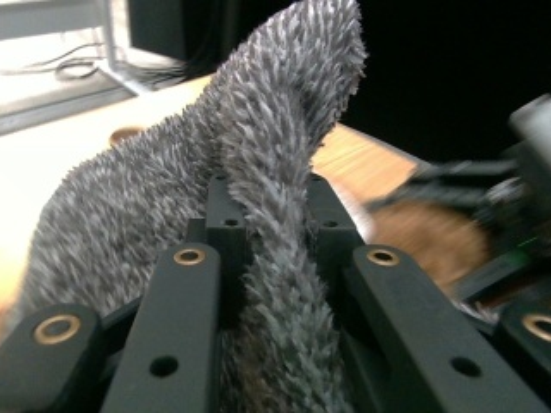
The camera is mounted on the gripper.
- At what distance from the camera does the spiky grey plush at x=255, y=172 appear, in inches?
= 3.7
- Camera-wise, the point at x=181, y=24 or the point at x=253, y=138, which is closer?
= point at x=253, y=138
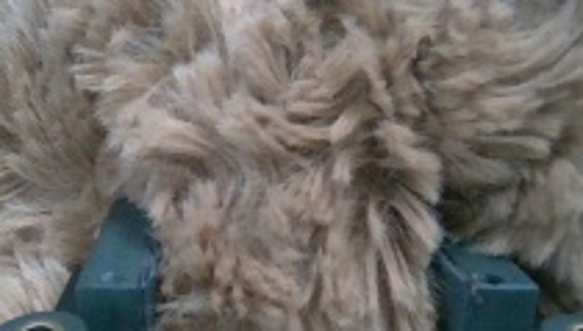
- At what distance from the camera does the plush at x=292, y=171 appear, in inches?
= 3.1
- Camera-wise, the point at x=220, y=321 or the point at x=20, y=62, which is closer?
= point at x=220, y=321
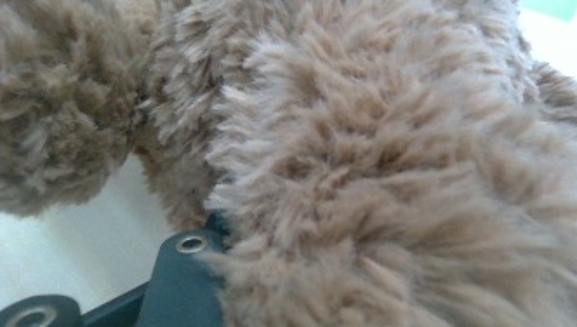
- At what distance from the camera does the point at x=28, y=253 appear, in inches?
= 6.4
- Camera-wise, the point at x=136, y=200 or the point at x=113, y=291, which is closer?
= point at x=113, y=291
